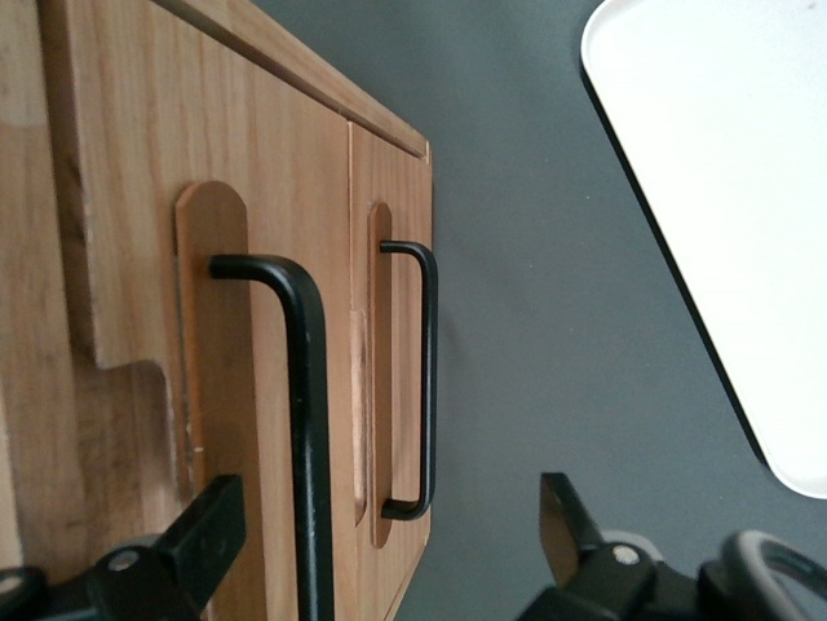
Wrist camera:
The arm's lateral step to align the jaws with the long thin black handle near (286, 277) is 2.7 cm to the left.
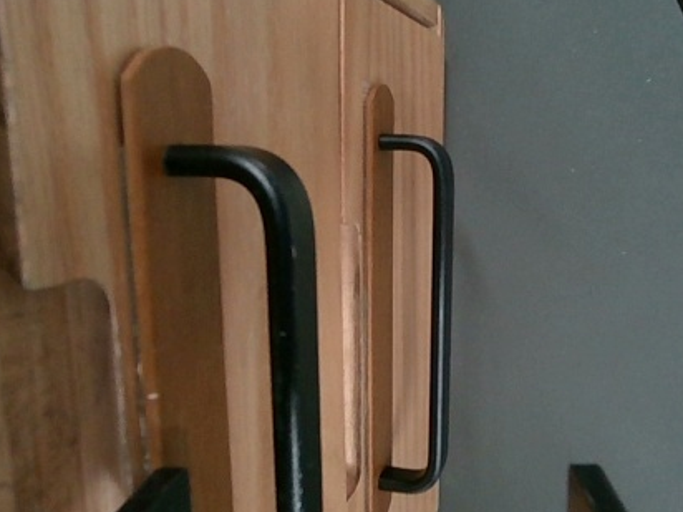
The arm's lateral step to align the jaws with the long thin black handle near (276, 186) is 1.9 cm to the left.
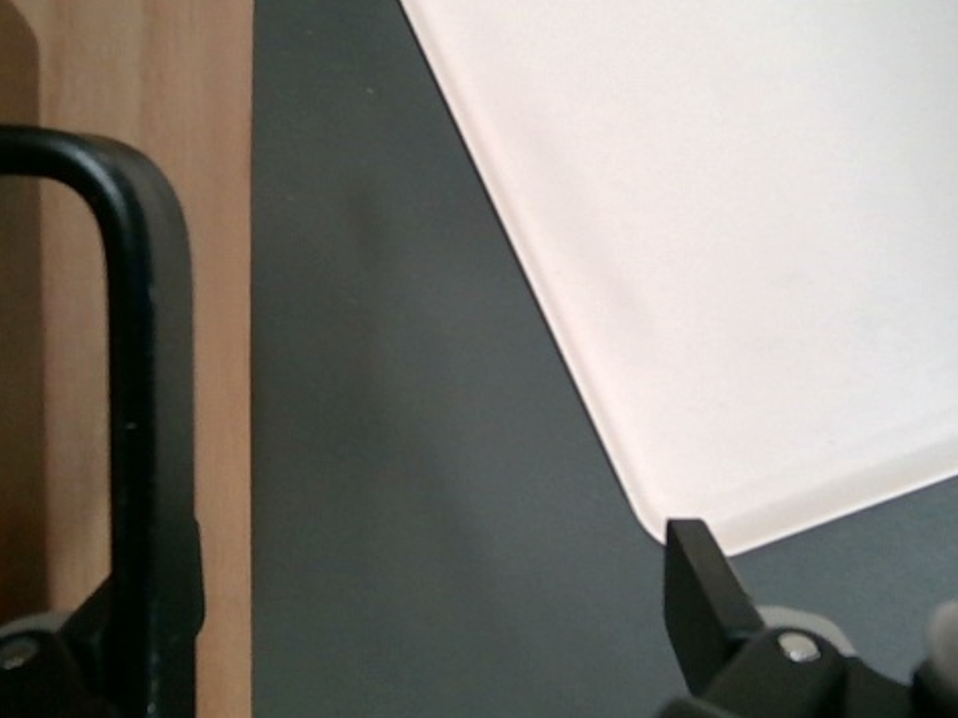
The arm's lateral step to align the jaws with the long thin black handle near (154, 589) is 3.5 cm to the left.
